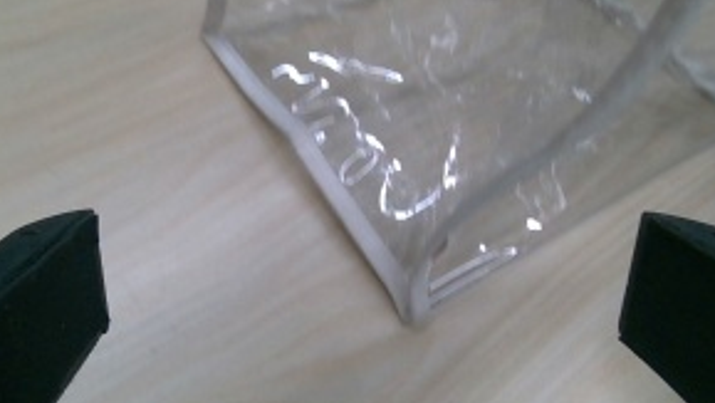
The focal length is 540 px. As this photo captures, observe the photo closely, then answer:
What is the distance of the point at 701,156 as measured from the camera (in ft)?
1.040

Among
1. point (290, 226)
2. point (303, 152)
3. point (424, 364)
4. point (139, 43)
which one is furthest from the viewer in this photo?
point (139, 43)

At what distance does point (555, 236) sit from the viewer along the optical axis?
274mm

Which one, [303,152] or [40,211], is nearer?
[40,211]

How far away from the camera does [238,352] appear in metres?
0.220

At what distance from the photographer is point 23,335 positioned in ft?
0.212

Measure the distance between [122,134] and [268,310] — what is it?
0.121m

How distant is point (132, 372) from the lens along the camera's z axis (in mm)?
208

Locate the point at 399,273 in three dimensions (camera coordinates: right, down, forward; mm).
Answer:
(19, 33, 250)

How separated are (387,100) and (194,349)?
16.9cm

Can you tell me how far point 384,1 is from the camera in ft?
1.145

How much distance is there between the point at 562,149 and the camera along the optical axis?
300 mm

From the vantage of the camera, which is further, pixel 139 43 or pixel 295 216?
pixel 139 43

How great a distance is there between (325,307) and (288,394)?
0.040m

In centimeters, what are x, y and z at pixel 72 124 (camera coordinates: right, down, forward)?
(-14.6, -4.0, 26.5)

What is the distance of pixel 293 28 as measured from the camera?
32.5cm

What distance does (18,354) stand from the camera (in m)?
0.063

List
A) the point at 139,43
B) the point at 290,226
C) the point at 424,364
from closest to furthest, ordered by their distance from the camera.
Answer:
the point at 424,364 → the point at 290,226 → the point at 139,43

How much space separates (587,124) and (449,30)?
10.2 cm

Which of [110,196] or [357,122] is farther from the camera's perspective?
[357,122]

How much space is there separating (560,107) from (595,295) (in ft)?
0.381

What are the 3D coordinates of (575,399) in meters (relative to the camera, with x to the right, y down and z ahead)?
(0.091, 0.084, 0.233)

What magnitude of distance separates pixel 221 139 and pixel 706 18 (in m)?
0.343
